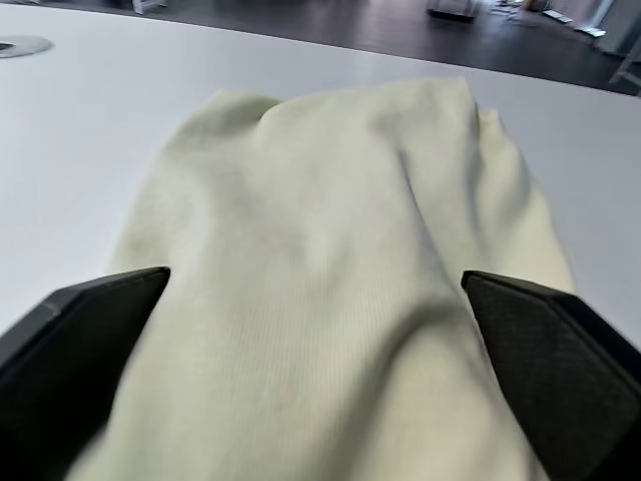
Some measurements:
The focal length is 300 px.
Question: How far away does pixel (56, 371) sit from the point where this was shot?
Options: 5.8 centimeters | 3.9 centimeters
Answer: 5.8 centimeters

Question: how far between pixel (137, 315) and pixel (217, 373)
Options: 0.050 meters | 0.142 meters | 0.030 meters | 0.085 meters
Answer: 0.030 meters

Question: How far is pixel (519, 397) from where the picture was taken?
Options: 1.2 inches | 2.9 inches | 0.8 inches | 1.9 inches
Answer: 2.9 inches

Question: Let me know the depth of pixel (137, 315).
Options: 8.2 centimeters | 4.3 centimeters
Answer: 8.2 centimeters

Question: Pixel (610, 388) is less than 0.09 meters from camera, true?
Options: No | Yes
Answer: Yes

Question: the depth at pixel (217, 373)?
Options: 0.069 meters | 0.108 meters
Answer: 0.069 meters

